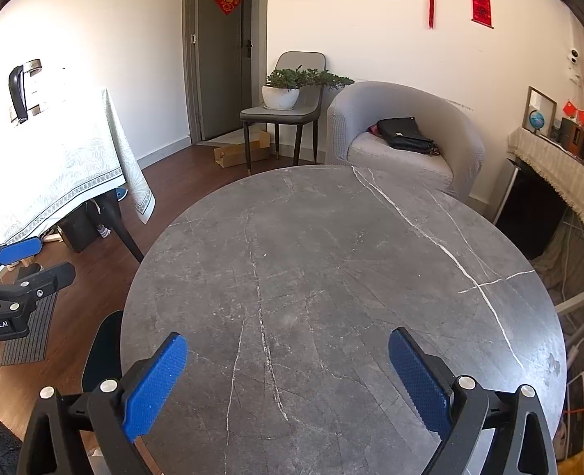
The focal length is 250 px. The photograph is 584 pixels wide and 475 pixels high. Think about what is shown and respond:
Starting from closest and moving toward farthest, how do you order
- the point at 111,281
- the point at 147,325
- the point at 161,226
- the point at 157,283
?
the point at 147,325 → the point at 157,283 → the point at 111,281 → the point at 161,226

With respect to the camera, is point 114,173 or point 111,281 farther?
point 111,281

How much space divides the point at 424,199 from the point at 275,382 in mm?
331

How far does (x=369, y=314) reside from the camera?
184mm

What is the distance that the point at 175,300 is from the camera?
7.37 inches

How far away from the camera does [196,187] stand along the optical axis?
1.481 m

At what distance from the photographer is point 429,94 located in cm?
114.8

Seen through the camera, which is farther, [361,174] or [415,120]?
[415,120]

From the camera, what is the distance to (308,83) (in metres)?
1.272

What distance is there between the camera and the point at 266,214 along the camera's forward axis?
0.950 feet

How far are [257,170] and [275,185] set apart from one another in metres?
1.388

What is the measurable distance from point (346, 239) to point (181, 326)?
0.178 meters

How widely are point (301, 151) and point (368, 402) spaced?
6.052ft

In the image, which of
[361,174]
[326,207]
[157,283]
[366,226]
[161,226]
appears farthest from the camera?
[161,226]

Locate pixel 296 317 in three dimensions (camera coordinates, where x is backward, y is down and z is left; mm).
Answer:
(-181, 59, -4)

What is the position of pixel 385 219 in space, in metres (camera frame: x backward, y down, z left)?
(-0.294, -0.024, -0.115)

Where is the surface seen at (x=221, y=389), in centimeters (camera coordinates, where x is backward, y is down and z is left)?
(-13.3, 9.5, 4.4)

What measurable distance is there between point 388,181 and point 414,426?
353mm

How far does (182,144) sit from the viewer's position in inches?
84.76

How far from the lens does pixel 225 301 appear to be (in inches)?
7.48

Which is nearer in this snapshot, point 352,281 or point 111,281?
point 352,281

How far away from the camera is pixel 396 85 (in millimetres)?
1207

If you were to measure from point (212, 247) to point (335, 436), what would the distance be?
7.77 inches
